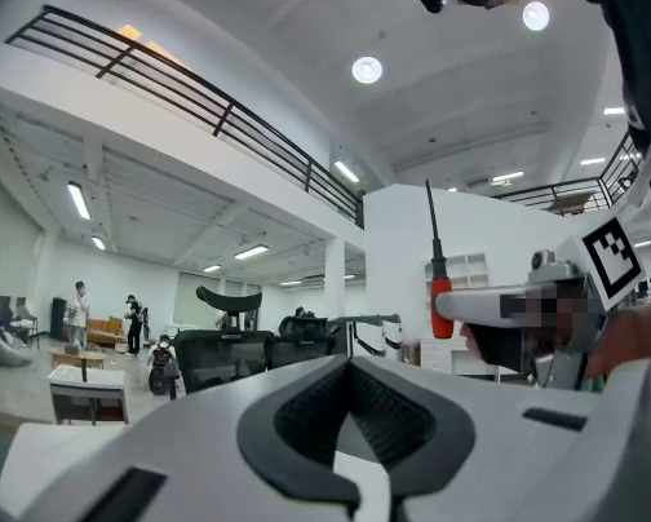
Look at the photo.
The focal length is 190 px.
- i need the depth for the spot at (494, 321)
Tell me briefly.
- 11 cm, roughly.
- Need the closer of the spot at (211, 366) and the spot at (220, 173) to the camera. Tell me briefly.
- The spot at (211, 366), by the look of it.
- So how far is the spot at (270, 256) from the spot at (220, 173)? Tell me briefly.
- Estimated: 317 cm.
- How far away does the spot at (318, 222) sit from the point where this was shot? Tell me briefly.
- 289 cm or so.
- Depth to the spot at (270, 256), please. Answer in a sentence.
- That's 488 cm.
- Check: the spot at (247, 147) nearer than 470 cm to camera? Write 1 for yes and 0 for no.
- 1
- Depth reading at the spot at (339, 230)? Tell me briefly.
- 324 cm.
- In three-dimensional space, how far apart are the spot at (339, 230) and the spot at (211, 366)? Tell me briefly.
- ~272 cm
